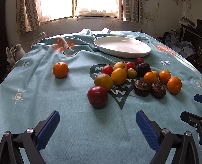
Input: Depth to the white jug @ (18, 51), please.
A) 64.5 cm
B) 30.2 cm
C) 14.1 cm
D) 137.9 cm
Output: A
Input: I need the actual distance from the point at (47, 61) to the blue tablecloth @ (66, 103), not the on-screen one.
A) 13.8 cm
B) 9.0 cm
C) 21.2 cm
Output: C
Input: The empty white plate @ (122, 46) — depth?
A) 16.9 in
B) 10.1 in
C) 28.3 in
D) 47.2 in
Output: A
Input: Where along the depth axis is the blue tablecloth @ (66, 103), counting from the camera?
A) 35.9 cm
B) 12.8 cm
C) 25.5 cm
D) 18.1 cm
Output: D
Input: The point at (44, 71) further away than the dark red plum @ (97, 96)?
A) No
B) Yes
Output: B
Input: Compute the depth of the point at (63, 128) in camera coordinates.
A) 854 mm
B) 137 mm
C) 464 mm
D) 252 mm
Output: B
